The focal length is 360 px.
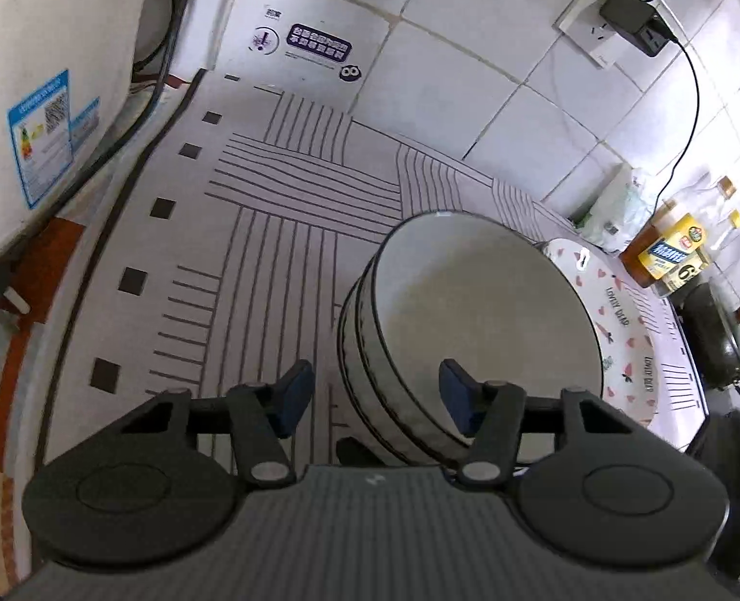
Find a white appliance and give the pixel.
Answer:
(40, 129)

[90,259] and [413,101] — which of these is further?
[413,101]

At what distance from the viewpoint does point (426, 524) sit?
0.161 ft

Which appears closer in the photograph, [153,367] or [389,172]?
[153,367]

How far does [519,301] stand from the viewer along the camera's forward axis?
185mm

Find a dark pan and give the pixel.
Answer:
(711, 333)

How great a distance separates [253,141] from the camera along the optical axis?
26.4 cm

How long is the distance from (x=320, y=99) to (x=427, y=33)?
12.7cm

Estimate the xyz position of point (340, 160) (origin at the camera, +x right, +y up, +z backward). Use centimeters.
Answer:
(-2.6, 12.1, -29.8)

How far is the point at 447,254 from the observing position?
0.184 meters

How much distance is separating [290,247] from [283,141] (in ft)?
0.375

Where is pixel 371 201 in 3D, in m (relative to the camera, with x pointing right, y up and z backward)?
(0.001, 0.081, -0.290)

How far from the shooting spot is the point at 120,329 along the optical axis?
15.4 centimetres

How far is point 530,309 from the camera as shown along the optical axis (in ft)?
0.598

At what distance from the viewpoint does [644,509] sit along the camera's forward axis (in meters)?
0.041

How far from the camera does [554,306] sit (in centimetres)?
17.5

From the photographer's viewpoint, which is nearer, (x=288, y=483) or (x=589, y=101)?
(x=288, y=483)

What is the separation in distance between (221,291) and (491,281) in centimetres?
14.9

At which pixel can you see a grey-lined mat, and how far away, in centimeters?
(282,216), 23.9 centimeters

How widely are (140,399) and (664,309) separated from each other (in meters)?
0.785
